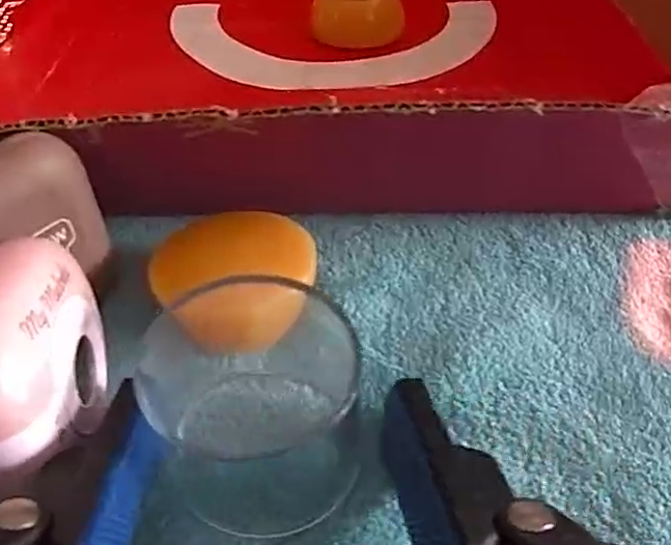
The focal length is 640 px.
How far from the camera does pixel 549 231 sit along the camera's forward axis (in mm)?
165

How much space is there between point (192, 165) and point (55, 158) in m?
0.04

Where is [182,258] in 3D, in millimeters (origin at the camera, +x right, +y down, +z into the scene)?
(-34, -3, 138)

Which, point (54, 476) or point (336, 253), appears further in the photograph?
point (336, 253)

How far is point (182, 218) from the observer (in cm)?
17.2

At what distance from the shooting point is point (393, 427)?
11.4 cm

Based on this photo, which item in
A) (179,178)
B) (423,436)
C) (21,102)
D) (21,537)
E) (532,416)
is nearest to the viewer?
(21,537)

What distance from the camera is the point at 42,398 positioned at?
0.299 ft

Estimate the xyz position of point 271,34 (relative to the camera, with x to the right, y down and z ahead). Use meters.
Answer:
(-0.024, -0.093, 0.237)

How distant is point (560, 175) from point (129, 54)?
16.9 centimetres

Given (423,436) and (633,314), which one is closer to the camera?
(423,436)

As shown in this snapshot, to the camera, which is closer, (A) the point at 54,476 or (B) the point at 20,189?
(A) the point at 54,476

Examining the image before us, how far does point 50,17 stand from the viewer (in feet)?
0.86

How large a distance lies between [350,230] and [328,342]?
0.187ft

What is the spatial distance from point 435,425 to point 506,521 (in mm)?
27

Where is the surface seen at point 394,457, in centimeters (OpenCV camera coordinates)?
(1.1, 3.3, 11.1)

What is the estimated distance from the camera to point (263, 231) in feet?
0.47

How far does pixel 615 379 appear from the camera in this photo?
0.13 m

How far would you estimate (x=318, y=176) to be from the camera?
6.05 inches

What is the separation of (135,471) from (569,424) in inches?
3.45

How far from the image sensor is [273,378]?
0.11m

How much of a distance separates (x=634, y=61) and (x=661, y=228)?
2.08 inches

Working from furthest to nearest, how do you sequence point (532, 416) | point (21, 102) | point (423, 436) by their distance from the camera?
point (21, 102), point (532, 416), point (423, 436)
